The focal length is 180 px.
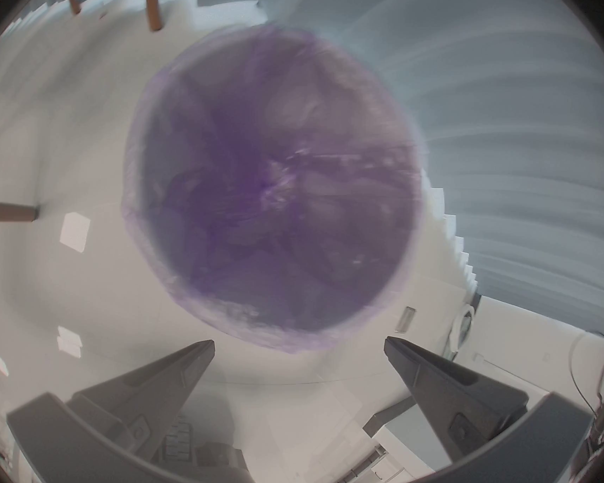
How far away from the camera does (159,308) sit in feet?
0.924

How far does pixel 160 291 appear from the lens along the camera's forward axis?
28.3 centimetres

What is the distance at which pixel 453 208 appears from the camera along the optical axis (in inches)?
24.04

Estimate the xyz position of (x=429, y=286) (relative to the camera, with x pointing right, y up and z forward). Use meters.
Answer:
(0.604, -0.206, 0.745)

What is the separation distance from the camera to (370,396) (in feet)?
2.242

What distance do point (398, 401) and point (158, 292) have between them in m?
1.554

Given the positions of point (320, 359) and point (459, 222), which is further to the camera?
point (459, 222)

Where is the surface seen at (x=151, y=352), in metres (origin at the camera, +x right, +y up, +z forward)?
(-0.311, -0.226, 0.269)

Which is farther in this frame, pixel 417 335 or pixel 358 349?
pixel 417 335

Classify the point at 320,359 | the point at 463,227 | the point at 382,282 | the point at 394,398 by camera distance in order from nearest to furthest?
the point at 382,282 < the point at 320,359 < the point at 463,227 < the point at 394,398

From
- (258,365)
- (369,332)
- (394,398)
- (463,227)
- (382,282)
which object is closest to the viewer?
(382,282)

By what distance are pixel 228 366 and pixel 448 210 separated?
0.930 metres

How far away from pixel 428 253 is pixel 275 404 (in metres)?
0.796

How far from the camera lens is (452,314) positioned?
1077 millimetres

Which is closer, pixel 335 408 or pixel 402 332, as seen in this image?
pixel 335 408

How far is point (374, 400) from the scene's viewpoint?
0.720m

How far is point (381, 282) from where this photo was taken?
0.163 meters

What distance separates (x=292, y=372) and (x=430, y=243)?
715 millimetres

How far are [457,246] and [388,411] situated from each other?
1.135m

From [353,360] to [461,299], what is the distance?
1253 mm

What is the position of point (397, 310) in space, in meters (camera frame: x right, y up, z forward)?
(0.370, -0.262, 0.629)

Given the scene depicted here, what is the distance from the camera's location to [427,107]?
349mm

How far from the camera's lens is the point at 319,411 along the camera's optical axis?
1.695 feet
